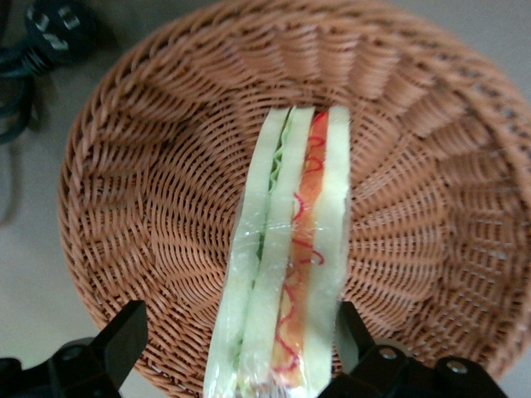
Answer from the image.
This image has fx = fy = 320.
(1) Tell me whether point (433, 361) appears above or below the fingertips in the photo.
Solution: Below.
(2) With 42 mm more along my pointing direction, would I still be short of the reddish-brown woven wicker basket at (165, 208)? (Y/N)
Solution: Y.
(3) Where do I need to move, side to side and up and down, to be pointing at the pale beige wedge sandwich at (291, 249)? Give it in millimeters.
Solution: right by 23, up by 33
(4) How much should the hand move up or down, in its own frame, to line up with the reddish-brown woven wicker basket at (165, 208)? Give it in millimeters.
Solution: up by 36
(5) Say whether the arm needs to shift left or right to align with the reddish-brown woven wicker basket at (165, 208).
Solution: left
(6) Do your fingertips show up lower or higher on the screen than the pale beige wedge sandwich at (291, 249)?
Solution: Lower.
